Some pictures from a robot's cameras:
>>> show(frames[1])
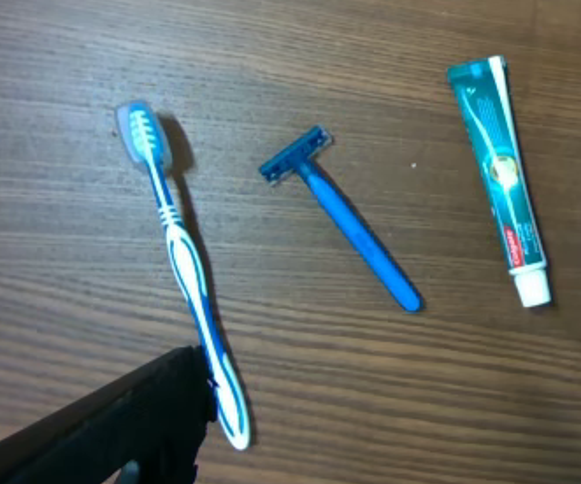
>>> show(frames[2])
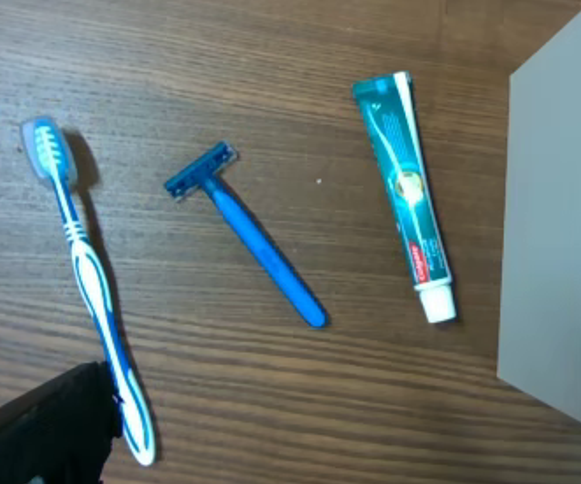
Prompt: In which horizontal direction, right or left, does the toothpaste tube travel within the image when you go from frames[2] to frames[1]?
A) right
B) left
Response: A

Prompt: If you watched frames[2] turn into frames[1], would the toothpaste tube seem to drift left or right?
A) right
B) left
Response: A

